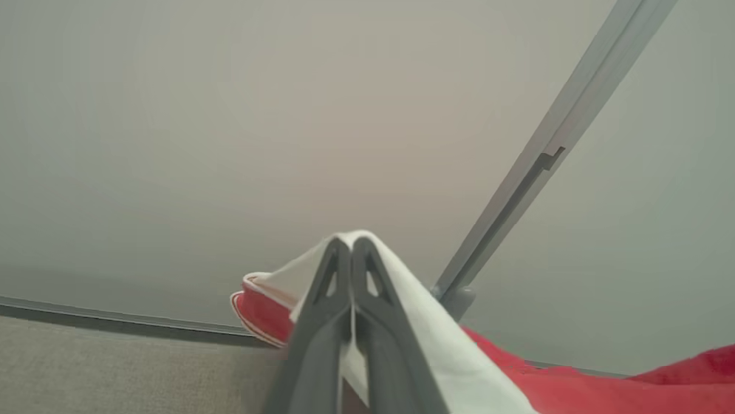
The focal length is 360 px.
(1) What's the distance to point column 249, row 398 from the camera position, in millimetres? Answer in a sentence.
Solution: That's 209 mm.
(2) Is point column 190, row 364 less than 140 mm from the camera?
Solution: no
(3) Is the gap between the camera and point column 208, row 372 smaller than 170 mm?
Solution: no
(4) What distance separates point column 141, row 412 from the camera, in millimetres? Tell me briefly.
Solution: Depth: 181 mm.
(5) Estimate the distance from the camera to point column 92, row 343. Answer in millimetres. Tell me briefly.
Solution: About 204 mm from the camera.
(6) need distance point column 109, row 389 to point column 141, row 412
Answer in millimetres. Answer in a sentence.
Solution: They're about 24 mm apart.
